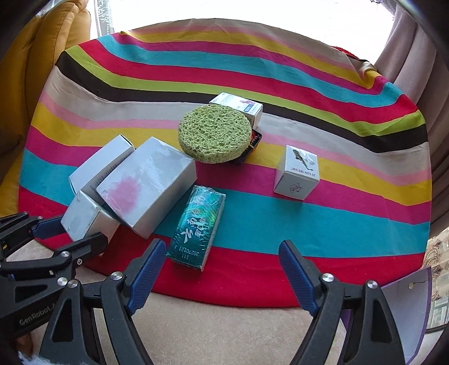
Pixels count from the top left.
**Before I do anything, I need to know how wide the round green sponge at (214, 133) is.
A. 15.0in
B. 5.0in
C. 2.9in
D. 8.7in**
C

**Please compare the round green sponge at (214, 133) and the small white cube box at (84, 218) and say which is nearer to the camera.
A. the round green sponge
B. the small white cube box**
B

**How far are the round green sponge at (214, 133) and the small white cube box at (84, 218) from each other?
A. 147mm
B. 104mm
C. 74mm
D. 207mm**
A

